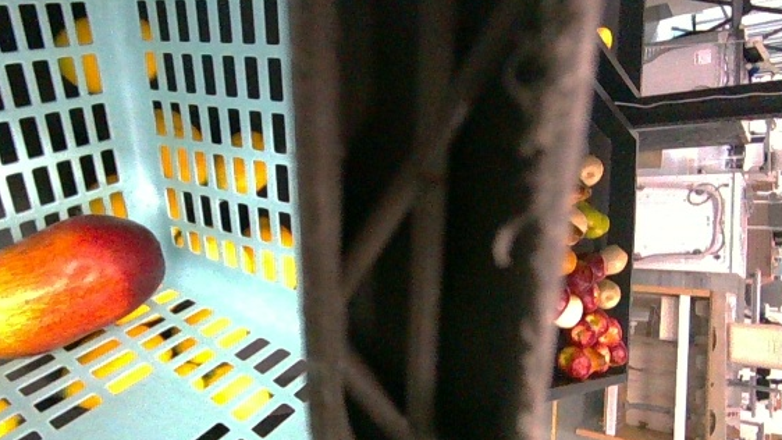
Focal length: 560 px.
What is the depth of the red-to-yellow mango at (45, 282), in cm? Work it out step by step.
Physical span ≈ 5.4 cm
Endpoints: (26, 238), (71, 340)
Apparent span = √((71 - 26)² + (340 - 238)²) = 111 px
Distance = focal length · physical span / apparent span = 560 · 5.4 / 111 = 27.2 cm
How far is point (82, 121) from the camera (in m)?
0.308
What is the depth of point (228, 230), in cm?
37.5
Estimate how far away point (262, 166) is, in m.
0.298
